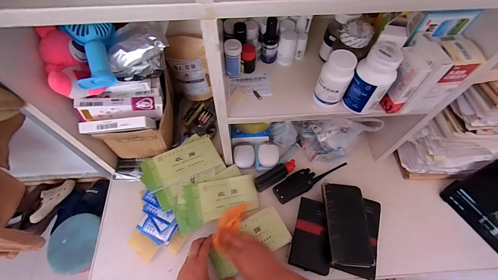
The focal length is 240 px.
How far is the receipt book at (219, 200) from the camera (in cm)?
58.3
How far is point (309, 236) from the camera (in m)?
0.55
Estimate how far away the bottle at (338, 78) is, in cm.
42.9
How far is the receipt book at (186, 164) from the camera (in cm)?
59.5
